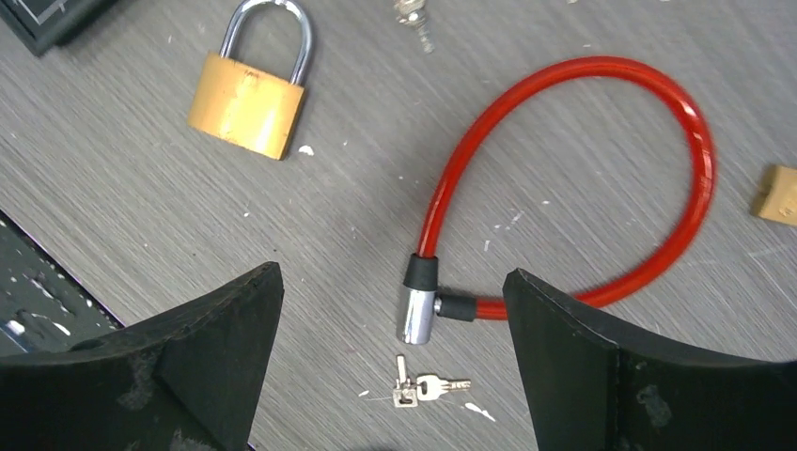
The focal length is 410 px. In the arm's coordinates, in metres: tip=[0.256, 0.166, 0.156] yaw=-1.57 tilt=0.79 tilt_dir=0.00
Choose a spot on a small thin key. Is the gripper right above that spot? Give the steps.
Small thin key: at (432, 385)
Where the gripper would land: (397, 232)
Gap right in the image: about 0.026 m
Gap up in the image: about -0.116 m
Image right, in the arm's axes = (cos(yaw), sin(yaw)) = (cos(-1.57), sin(-1.57)) = (0.001, -1.000)
Image up, in the arm's axes = (-sin(yaw), cos(yaw)) = (1.000, 0.001)
Move = gap right * image right + gap up * image up = 0.026 * (0.001, -1.000) + (-0.116) * (1.000, 0.001) = (-0.116, -0.026) m
Goal = tip + move = (0.256, 0.166) + (-0.116, -0.026) = (0.140, 0.140) m
Length of the move = sqrt((-0.116)^2 + (-0.026)^2) = 0.119 m
Lined up (within 0.02 m)? 0.119 >= 0.02, so no
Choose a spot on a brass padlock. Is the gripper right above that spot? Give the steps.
Brass padlock: at (247, 102)
Where the gripper would land: (397, 232)
Gap right in the image: about -0.096 m
Gap up in the image: about 0.085 m
Image right, in the arm's axes = (cos(yaw), sin(yaw)) = (cos(-1.57), sin(-1.57)) = (0.001, -1.000)
Image up, in the arm's axes = (-sin(yaw), cos(yaw)) = (1.000, 0.001)
Move = gap right * image right + gap up * image up = -0.096 * (0.001, -1.000) + 0.085 * (1.000, 0.001) = (0.085, 0.096) m
Goal = tip + move = (0.256, 0.166) + (0.085, 0.096) = (0.341, 0.262) m
Length of the move = sqrt(0.085^2 + 0.096^2) = 0.128 m
Lined up (within 0.02 m)? 0.128 >= 0.02, so no
